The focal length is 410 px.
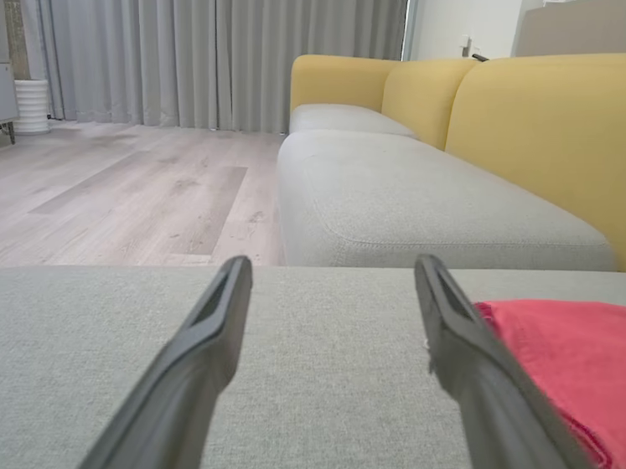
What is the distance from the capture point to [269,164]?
98.19 inches

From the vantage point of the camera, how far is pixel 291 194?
3.374 ft

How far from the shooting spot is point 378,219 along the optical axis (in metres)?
0.668

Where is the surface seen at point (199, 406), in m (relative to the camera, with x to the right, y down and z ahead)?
(-0.019, 0.029, 0.069)

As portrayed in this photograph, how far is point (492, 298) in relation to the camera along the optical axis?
385 mm

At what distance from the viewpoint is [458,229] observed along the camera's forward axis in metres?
0.663

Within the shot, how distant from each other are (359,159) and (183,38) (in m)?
2.941

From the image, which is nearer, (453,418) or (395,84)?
(453,418)

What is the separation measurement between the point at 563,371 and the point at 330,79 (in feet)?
8.955

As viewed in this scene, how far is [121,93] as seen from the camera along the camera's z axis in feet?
11.345

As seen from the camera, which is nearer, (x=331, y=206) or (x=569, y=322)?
(x=569, y=322)

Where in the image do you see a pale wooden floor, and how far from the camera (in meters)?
(4, 193), 1.697 meters

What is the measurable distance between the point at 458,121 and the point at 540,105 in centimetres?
51.1

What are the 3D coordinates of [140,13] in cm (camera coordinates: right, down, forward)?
(-136.3, -174.8, 324.8)

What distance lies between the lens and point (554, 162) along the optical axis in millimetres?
945

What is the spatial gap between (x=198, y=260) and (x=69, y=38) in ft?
10.056

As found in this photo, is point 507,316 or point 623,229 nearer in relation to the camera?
point 507,316

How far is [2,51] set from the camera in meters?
2.775
